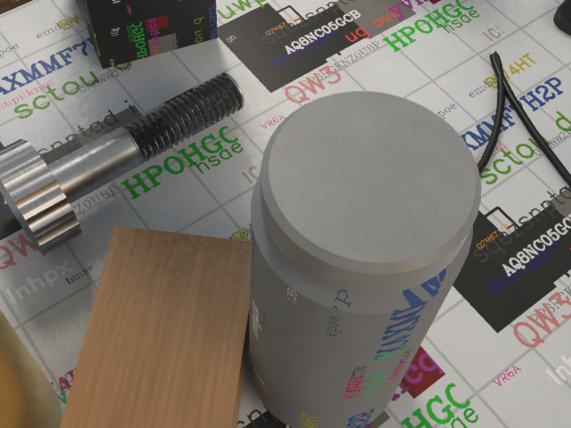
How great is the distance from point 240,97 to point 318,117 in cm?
15.9

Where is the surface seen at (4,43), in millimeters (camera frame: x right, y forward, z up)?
(-151, 403, 92)

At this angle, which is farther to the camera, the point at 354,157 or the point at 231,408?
the point at 231,408

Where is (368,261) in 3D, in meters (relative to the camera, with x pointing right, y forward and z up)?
(0.020, 0.179, -0.011)

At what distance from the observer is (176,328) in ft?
0.916

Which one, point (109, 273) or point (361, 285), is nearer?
point (361, 285)

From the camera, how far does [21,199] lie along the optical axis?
30.0 centimetres

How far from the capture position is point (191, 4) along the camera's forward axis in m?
0.383

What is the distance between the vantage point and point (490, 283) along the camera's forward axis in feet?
1.115

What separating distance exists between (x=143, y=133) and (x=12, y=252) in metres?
0.080

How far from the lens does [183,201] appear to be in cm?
35.5

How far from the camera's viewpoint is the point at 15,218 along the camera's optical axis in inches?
13.62

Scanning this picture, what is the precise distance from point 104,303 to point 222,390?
57mm

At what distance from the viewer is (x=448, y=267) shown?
19.9 centimetres

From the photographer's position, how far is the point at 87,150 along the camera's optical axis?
327 millimetres

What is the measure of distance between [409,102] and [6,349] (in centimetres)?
14.0

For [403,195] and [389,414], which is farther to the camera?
[389,414]
